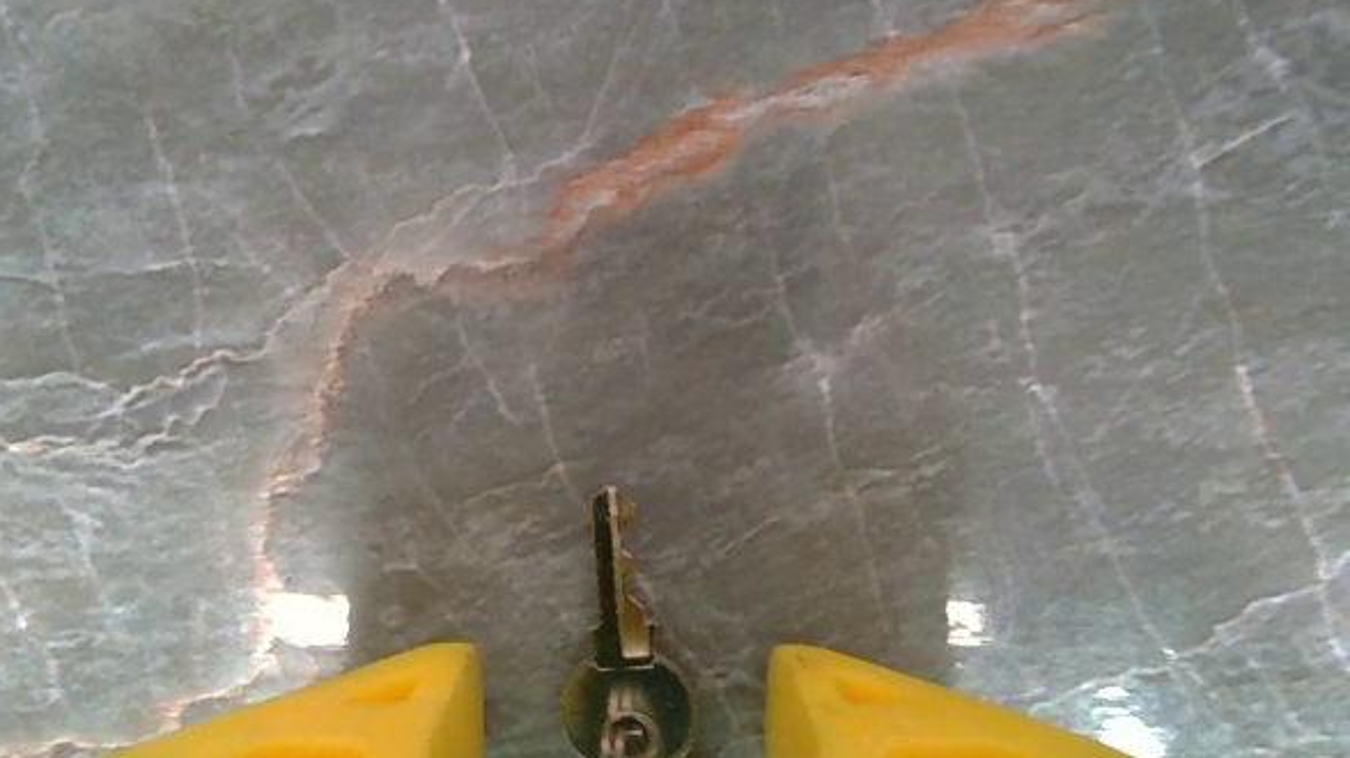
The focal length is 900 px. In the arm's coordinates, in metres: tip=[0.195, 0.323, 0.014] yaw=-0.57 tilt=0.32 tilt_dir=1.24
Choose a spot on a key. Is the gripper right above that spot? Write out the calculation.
Key: pixel (611, 566)
Where the gripper would land: (628, 686)
Gap right in the picture ≈ -0.001 m
Gap up in the picture ≈ 0.013 m
Picture right, in the arm's axes = (cos(yaw), sin(yaw)) = (cos(-0.57), sin(-0.57)) = (0.842, -0.540)
Picture up, in the arm's axes = (-sin(yaw), cos(yaw)) = (0.540, 0.842)
Move = gap right × picture right + gap up × picture up = -0.001 × (0.842, -0.540) + 0.013 × (0.540, 0.842) = (0.006, 0.011) m
Target = tip + move = (0.195, 0.323) + (0.006, 0.011) = (0.201, 0.334) m
Distance to move = √(0.006² + 0.011²) = 0.013 m
Lined up (within 0.02 m)? 0.013 < 0.02, so yes
